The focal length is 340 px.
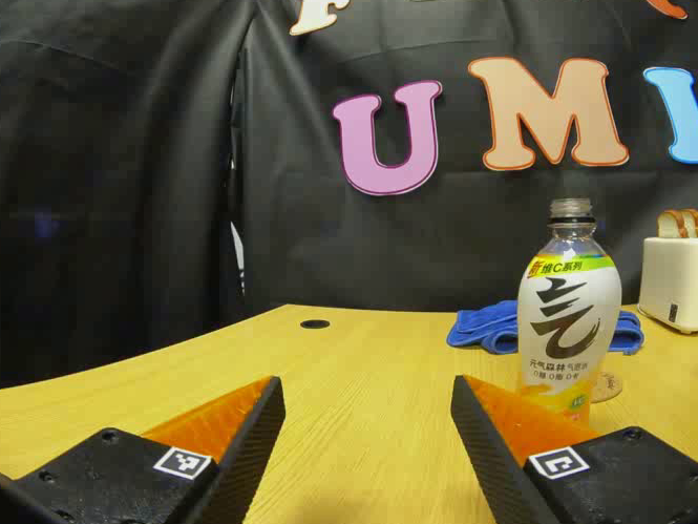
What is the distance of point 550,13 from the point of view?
53.4cm

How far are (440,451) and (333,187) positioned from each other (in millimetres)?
749

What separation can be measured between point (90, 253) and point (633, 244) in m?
1.20

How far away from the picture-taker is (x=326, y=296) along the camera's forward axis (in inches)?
34.71

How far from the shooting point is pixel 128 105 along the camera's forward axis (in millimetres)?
576

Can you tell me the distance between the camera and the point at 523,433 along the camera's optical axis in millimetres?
89

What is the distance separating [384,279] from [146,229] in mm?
585

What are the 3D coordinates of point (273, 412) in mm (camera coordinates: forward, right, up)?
(125, -32, -71)

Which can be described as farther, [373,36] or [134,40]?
[373,36]

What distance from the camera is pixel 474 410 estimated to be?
4.37 inches

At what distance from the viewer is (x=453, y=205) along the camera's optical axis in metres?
0.74

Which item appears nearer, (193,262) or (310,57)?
(193,262)

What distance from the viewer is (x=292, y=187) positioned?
0.83 meters

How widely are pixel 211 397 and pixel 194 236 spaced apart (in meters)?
0.52

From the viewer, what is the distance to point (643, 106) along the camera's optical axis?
1.627ft

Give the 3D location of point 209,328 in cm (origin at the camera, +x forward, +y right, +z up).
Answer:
(76.7, -34.5, -18.9)

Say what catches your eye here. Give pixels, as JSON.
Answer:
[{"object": "water bottle", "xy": [569, 312]}]
